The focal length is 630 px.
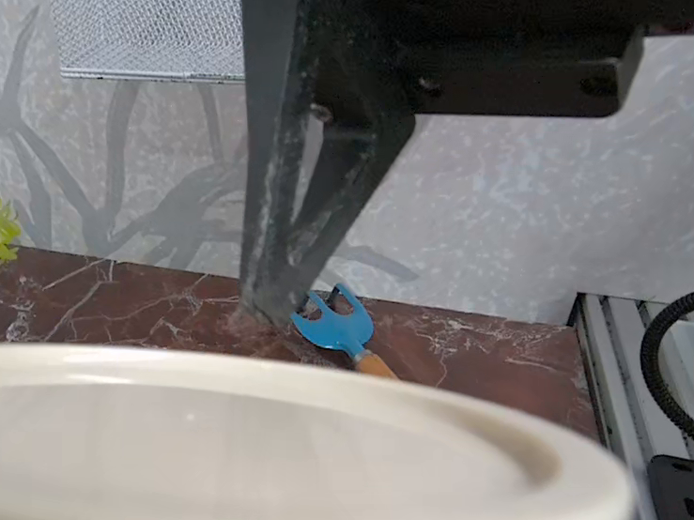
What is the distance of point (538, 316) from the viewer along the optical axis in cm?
70.6

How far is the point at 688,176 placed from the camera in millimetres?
639

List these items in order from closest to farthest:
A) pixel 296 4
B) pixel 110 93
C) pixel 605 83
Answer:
pixel 296 4 → pixel 605 83 → pixel 110 93

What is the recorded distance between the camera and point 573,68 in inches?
6.66

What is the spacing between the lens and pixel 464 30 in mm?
177

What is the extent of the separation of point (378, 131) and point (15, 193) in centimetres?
66.6

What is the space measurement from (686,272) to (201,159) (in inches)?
18.24

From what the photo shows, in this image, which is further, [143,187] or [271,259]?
[143,187]

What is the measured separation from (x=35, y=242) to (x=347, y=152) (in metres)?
0.67

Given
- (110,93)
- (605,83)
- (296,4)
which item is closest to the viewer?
(296,4)

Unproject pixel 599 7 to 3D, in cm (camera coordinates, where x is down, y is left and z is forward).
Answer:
(-4.8, -5.0, 16.2)

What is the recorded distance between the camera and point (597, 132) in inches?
24.78

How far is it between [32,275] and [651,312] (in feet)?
1.97

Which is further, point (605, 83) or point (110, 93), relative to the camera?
point (110, 93)

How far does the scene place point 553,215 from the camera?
2.173 feet

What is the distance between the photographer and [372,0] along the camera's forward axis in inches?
6.83

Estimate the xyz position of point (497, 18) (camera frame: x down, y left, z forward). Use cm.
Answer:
(-5.1, -3.1, 17.2)

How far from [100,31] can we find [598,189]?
0.45 meters

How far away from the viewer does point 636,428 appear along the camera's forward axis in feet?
1.76

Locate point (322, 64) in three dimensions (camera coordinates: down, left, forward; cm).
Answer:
(-4.3, 0.8, 16.5)

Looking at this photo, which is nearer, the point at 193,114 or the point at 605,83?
the point at 605,83

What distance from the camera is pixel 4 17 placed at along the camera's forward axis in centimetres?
63.1
